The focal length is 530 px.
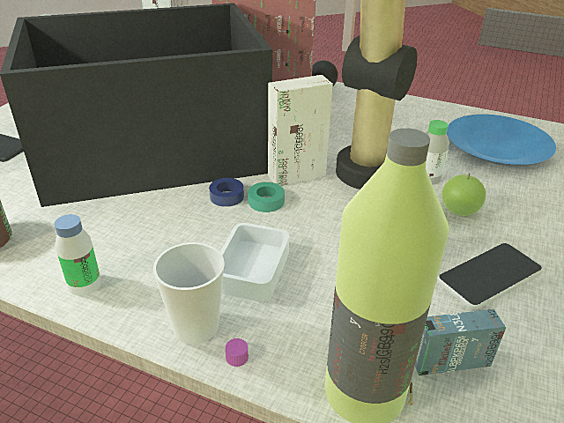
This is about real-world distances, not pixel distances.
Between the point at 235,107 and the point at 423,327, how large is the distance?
491 mm

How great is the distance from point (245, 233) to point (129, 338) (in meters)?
0.223

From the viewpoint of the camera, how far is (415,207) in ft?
1.330

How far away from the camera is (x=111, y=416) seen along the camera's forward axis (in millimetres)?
1368

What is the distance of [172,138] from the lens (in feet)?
2.763

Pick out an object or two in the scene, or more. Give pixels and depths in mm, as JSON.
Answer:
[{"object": "plate", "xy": [501, 139], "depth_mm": 1040}, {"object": "cap", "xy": [236, 352], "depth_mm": 599}, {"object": "bottle", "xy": [384, 283], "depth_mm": 429}, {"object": "phone", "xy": [489, 275], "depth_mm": 722}]

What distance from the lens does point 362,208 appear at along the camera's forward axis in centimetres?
42.3

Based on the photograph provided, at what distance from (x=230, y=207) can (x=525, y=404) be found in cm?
49.2

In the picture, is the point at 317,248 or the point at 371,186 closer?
the point at 371,186

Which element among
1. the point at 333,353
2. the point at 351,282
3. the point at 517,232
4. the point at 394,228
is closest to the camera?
the point at 394,228

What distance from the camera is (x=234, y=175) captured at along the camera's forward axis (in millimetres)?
917

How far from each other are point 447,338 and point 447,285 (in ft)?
0.494

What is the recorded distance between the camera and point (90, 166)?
0.828 metres

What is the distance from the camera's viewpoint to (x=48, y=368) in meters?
1.483

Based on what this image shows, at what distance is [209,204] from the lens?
85.9 cm

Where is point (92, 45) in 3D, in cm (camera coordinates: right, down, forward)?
(-34.2, -30.0, 96.4)

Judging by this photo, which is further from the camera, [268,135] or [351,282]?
[268,135]

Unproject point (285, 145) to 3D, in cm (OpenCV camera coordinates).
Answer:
(0.5, -10.6, 85.9)
